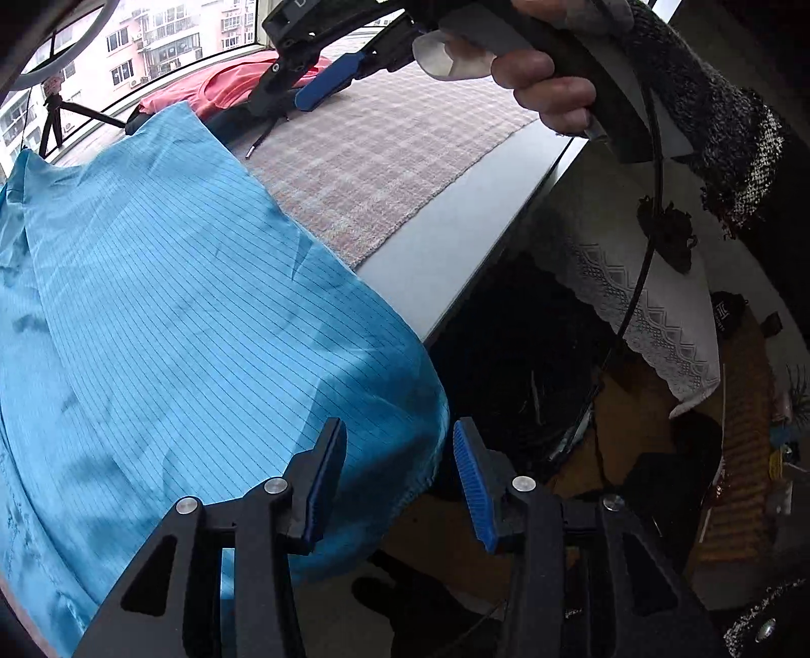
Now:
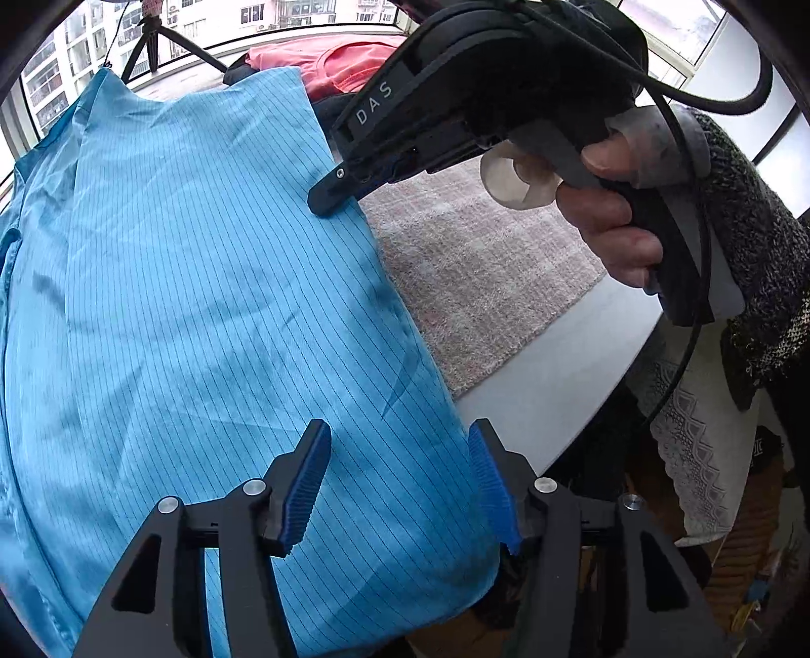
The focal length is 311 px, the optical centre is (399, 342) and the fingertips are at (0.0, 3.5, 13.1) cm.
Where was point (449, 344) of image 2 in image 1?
[339, 238]
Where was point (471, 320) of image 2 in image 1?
[352, 220]
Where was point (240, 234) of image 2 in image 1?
[173, 226]
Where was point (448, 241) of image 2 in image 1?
[324, 180]
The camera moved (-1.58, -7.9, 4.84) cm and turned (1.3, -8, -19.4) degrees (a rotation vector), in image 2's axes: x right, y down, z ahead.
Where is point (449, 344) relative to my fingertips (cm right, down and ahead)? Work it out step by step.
Same point in image 1: (339, 238)
Lens distortion: too large to triangulate
Depth: about 17.6 cm
Right of the camera = (x - centre x) * depth / focal length = (449 - 399) * 17.6 / 311 = 2.8 cm
Down from the camera = (y - centre y) * depth / focal length = (344 - 342) * 17.6 / 311 = 0.1 cm
Offset = (right, down, depth) - fingertips = (2.8, 0.1, 17.6) - (0.0, 3.5, 13.1) = (2.8, -3.4, 4.5) cm
Would closing now pinch that exact spot? no
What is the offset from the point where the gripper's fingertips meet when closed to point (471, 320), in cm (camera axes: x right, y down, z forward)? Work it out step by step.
Same point in image 1: (352, 220)
Lens distortion: too large to triangulate
Depth: about 18.5 cm
Right of the camera = (x - centre x) * depth / focal length = (471 - 399) * 18.5 / 311 = 4.3 cm
Down from the camera = (y - centre y) * depth / focal length = (320 - 342) * 18.5 / 311 = -1.3 cm
Offset = (right, down, depth) - fingertips = (4.3, -1.3, 18.5) - (0.0, 3.5, 13.1) = (4.3, -4.8, 5.4) cm
Would closing now pinch that exact spot? no
